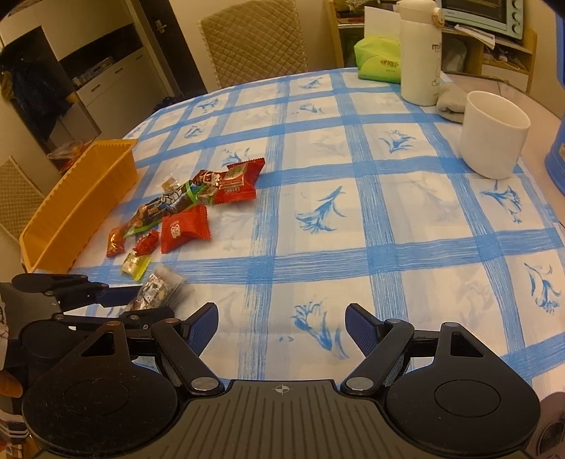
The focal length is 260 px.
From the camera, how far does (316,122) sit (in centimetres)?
36.0

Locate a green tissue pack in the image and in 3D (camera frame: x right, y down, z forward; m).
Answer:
[378, 58], at (0.177, -0.342, 0.374)

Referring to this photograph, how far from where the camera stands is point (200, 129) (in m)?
0.436

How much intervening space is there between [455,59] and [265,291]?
3.965ft

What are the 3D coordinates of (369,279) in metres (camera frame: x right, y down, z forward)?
(0.072, 0.029, 0.209)

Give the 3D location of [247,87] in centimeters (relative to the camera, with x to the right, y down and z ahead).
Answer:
(-7.8, -35.1, 51.2)

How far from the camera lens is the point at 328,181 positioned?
0.283 meters

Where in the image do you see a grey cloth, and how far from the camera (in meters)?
(450, 101), 0.292 meters

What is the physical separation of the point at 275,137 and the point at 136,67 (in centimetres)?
282.4

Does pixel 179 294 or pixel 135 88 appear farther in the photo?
pixel 135 88

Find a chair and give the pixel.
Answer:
(251,39)

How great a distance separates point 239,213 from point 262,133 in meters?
0.160

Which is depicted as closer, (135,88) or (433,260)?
(433,260)

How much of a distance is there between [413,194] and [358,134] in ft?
0.415

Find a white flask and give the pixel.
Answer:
(420, 53)

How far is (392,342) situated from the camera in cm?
7.5

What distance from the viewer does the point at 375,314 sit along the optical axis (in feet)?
0.626

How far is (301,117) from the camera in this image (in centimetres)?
38.0

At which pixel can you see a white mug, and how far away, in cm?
(494, 139), 19.1 cm

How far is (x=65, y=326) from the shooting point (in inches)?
5.01

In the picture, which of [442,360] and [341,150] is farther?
[341,150]

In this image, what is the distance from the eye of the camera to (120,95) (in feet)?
6.208
